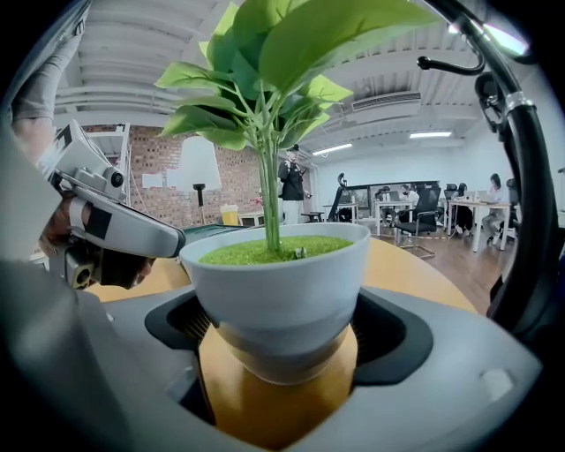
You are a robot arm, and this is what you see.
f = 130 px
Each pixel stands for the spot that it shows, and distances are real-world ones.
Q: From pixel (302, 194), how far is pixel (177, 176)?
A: 2.07 metres.
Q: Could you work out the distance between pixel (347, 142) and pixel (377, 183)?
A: 1.83 metres.
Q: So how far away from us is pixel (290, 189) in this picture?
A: 1.92 metres.
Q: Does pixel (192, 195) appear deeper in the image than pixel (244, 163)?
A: No.
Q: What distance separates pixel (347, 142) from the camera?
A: 4.22 metres.
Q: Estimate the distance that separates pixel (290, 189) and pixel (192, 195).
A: 1.68 metres.
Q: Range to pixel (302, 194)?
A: 2.00 metres.
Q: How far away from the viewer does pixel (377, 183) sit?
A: 4.06 metres.
